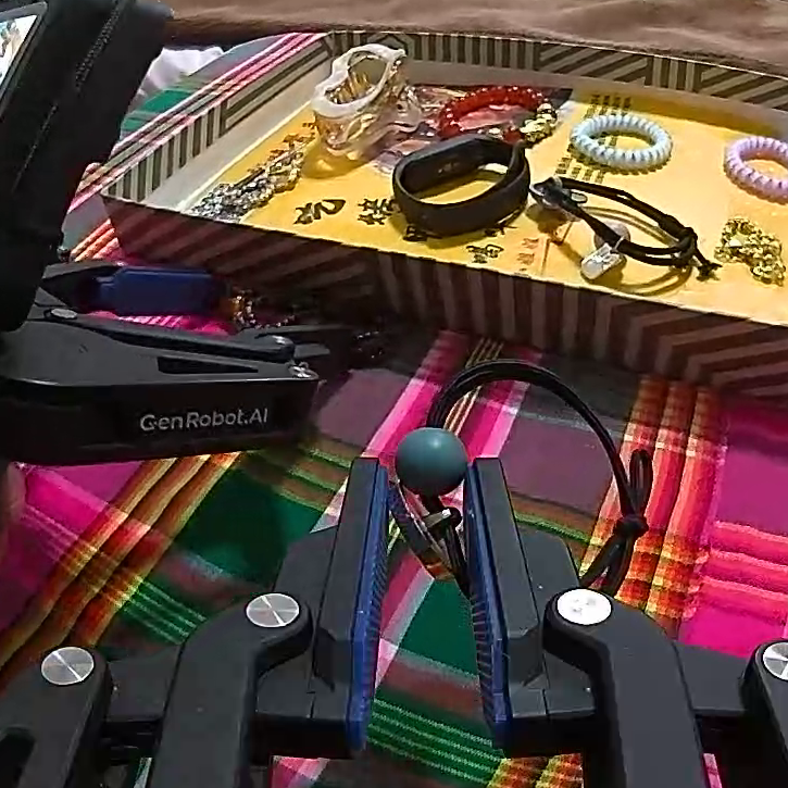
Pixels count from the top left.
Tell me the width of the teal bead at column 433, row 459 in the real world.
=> 1.3cm
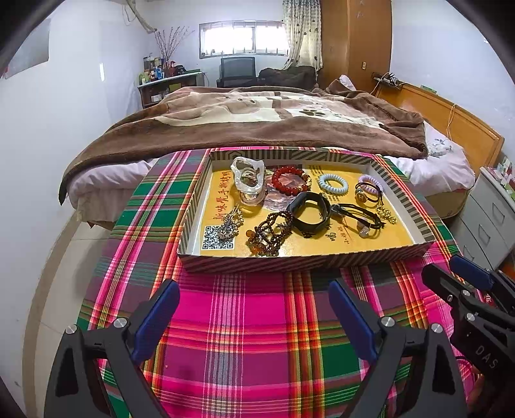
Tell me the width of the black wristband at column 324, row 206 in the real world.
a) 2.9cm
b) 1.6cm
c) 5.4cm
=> c)
